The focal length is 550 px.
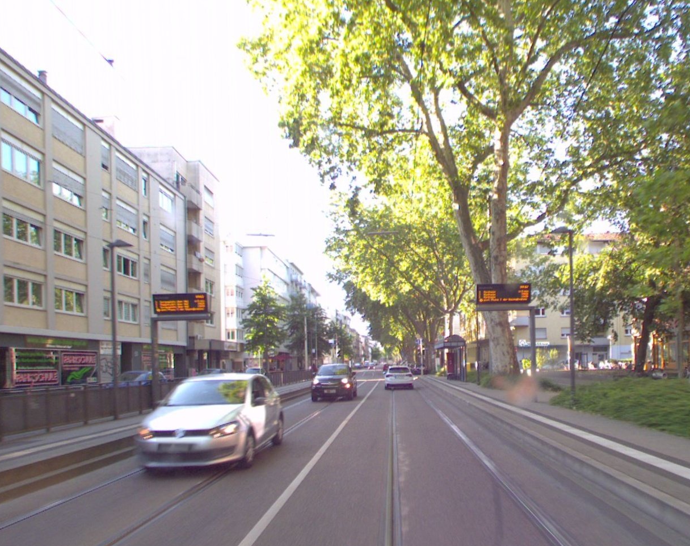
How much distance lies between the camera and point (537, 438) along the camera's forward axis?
8198 mm

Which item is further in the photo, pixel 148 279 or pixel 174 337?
pixel 174 337

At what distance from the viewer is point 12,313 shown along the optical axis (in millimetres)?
24717

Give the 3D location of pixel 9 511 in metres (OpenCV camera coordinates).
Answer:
(-3.69, 2.61, 6.05)

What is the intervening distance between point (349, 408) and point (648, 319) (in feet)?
77.7

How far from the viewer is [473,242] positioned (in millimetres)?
25578

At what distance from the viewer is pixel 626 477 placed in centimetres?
503

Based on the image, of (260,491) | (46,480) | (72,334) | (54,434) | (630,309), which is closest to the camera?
(260,491)

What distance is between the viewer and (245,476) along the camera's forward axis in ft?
24.9

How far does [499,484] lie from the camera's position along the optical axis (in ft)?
21.0

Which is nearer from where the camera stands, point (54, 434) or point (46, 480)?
point (46, 480)

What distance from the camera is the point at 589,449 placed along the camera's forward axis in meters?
6.74

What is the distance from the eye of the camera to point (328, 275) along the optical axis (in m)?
77.1

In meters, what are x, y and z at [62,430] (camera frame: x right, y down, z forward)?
(-6.13, 3.44, 12.19)

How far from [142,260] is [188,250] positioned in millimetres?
11151

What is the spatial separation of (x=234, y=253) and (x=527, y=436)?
64.6 metres

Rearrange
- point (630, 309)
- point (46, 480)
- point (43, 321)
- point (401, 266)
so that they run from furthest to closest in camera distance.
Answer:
1. point (401, 266)
2. point (630, 309)
3. point (43, 321)
4. point (46, 480)

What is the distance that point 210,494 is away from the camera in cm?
658

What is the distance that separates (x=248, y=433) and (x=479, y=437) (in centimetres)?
475

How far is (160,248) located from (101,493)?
35.5 metres

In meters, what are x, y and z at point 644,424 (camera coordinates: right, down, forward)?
(5.47, 2.69, 9.33)

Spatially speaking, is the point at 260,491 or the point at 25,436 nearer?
the point at 260,491

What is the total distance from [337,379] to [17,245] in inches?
597
